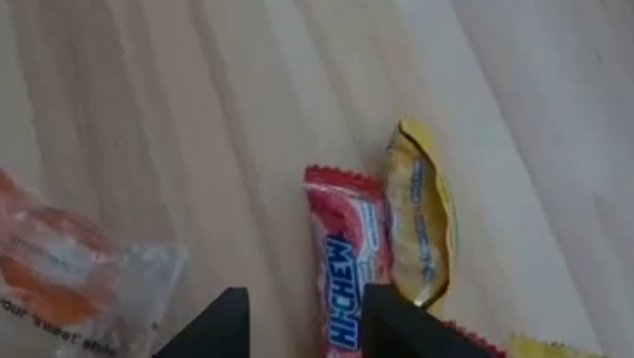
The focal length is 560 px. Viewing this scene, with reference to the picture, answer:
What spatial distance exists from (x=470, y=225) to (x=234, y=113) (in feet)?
0.256

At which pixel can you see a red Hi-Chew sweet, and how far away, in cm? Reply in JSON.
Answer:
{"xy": [342, 282], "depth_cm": 14.1}

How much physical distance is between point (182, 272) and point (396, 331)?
0.067m

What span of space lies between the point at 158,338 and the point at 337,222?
0.054 m

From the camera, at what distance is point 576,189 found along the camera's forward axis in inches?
7.76

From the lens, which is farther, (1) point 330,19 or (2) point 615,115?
(2) point 615,115

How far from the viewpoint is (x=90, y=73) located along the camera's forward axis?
140 mm

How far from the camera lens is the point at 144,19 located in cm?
15.1

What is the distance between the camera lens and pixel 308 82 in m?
0.167

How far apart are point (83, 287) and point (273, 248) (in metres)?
0.049

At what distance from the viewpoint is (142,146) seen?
0.139 m

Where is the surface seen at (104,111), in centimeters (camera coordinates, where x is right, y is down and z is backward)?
(-5.4, -1.7, -13.8)

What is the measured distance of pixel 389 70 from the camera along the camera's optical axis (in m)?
0.181

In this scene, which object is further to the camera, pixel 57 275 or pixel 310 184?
pixel 310 184

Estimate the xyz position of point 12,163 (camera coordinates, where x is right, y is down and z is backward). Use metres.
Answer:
(-0.072, -0.004, -0.124)

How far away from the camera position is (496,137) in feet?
0.624

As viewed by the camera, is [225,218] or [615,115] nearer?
[225,218]

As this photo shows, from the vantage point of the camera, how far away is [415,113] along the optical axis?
0.180 meters
